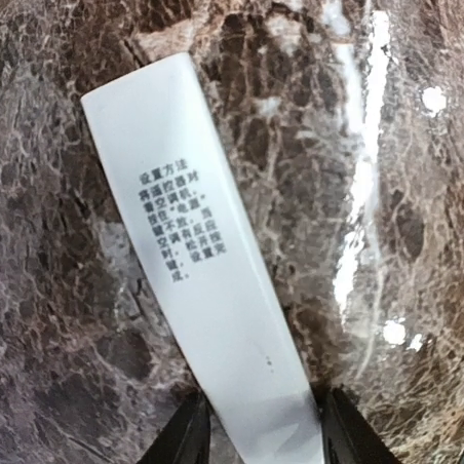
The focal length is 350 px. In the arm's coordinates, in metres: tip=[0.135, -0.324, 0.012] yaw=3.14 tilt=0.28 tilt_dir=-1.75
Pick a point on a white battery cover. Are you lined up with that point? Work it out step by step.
White battery cover: pixel (195, 259)
Spot straight below the gripper: (266, 405)
Offset right in the image ≈ -0.016 m
Offset up in the image ≈ 0.046 m
Image right, in the arm's axes = (cos(yaw), sin(yaw)) = (cos(3.14), sin(3.14)) = (-1.000, 0.002)
Image up, in the arm's axes = (-sin(yaw), cos(yaw)) = (-0.002, -1.000)
Move = offset right × image right + offset up × image up = -0.016 × (-1.000, 0.002) + 0.046 × (-0.002, -1.000) = (0.016, -0.046) m
New position = tip + move = (0.135, -0.324) + (0.016, -0.046) = (0.151, -0.370) m
Distance to move = √(0.016² + (-0.046)²) = 0.049 m
Lined up (within 0.02 m)? 0.049 ≥ 0.02, so no
